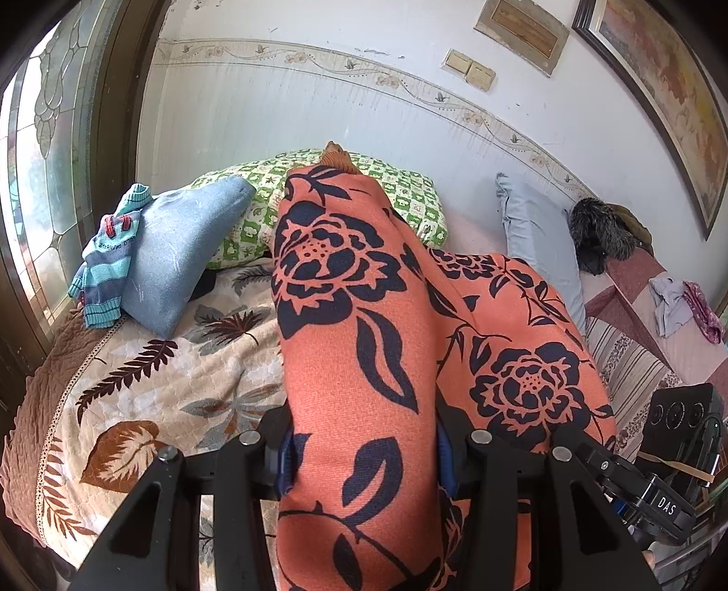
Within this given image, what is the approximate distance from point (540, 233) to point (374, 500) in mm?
926

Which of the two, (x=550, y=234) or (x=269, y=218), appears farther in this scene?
(x=550, y=234)

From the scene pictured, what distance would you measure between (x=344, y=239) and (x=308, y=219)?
0.023 metres

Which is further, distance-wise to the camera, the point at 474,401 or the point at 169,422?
the point at 169,422

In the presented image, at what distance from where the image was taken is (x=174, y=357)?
0.384 meters

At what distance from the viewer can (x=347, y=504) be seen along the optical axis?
65 mm

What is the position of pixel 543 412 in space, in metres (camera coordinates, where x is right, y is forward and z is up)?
(0.109, 0.134, -0.069)

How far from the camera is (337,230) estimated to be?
11.9 centimetres

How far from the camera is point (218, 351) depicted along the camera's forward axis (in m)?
0.426

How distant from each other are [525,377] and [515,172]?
3.224ft

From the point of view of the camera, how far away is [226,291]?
52.7cm

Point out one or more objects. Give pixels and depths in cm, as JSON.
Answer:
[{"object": "leaf-patterned bedspread", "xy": [147, 390], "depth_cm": 31.5}]

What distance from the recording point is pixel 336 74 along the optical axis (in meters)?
0.681

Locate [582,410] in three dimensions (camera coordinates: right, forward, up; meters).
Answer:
(0.141, 0.129, -0.071)

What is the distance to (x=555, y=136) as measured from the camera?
29.64 inches

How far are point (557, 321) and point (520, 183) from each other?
0.827 m

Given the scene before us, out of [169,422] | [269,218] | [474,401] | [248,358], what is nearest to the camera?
[474,401]

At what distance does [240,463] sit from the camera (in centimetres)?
6.1
